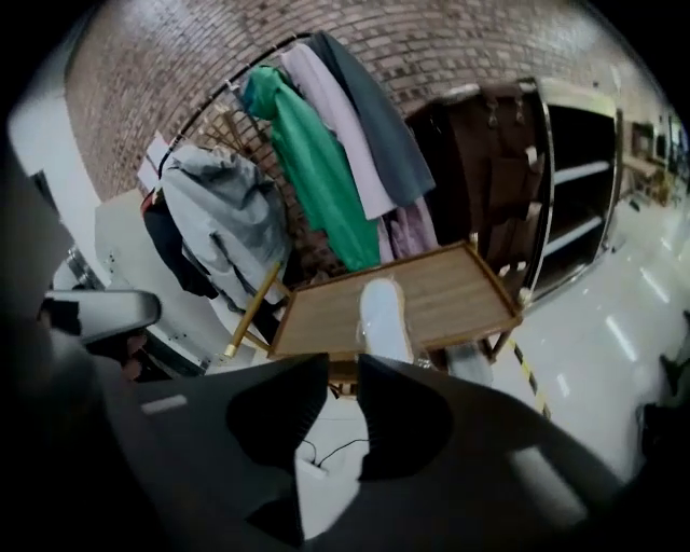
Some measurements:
[request] Which is further off, point (242, 348) or point (265, 231)?
[reply] point (242, 348)
[request] Which lies at the greater depth: point (410, 177) or point (246, 165)?
[reply] point (246, 165)
[request] How far does point (430, 244) sit from point (410, 177)? Write numbers in words.
[reply] twenty-seven centimetres
[request] Quick check: how far is point (265, 231) from point (250, 280)? Write numbers in words.
[reply] twenty-five centimetres
[request] Could you tell me how far apart point (246, 165) and point (242, 348) really are? Write numbers in words.
[reply] one hundred fifty-two centimetres
[request] Give me the range from the camera to point (250, 280). Write numbers in words.
[reply] fifty-eight centimetres
[request] how far away is point (430, 244) from the camera in this shot
Write numbers in words.
[reply] fifty-three centimetres
